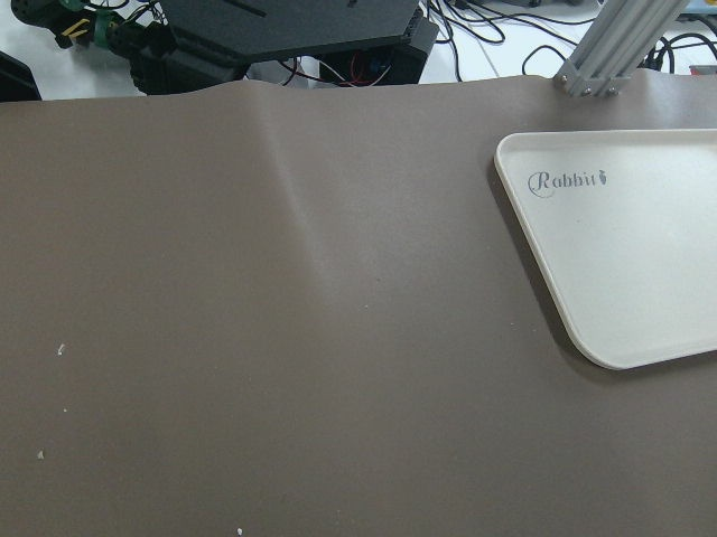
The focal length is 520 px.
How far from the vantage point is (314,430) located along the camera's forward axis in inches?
12.47

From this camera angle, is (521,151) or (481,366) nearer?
(481,366)

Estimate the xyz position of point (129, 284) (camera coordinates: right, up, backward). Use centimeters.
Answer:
(-14.8, -0.8, -33.5)

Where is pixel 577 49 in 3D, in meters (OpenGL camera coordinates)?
(0.214, 0.218, -0.509)

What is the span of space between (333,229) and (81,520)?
23.7 centimetres

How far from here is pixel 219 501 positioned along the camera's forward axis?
28.7 cm

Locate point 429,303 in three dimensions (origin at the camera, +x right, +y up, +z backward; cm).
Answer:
(5.1, -2.3, -37.7)

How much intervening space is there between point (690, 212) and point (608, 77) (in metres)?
0.15

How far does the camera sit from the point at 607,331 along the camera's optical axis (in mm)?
399

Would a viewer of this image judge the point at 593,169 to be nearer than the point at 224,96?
No

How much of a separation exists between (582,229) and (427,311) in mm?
171

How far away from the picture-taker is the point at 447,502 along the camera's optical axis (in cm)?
31.3

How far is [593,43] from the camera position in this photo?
0.49m

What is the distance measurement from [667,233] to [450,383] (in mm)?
265

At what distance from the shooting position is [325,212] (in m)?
0.40

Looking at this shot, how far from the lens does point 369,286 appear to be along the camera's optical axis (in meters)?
0.37

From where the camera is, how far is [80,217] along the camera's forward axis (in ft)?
1.15

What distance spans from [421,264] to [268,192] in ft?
0.42

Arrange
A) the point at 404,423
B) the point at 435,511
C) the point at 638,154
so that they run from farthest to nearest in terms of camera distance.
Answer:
1. the point at 638,154
2. the point at 404,423
3. the point at 435,511

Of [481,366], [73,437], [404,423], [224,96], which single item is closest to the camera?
[73,437]

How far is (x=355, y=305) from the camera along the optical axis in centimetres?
36.3

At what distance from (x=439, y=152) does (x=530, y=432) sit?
0.786 ft

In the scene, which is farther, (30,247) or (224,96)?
(224,96)
